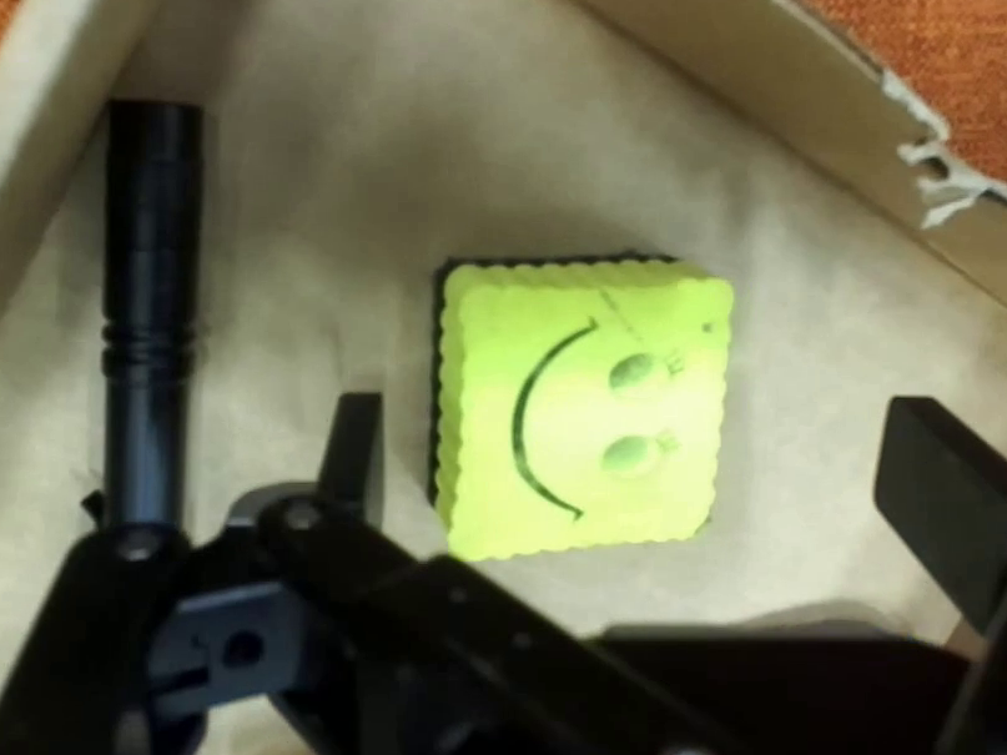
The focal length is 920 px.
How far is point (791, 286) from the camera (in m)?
0.196
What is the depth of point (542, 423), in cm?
16.1
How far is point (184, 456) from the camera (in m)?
0.166
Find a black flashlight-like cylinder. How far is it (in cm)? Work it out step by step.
Position in the image: (149, 298)
Endpoints: (103, 312), (194, 315)
Size in the image = √((194 - 103)² + (315 - 312)²) = 91 px
Actual size ≈ 1.5 cm
Depth = focal length · actual size / size in the image = 920 · 1.5 / 91 = 15.2 cm
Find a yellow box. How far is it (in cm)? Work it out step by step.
Position in the image: (593, 411)
Endpoints: (580, 548), (585, 258)
Size in the image = √((585 - 580)² + (548 - 258)²) = 290 px
Actual size ≈ 5.3 cm
Depth = focal length · actual size / size in the image = 920 · 5.3 / 290 = 16.8 cm
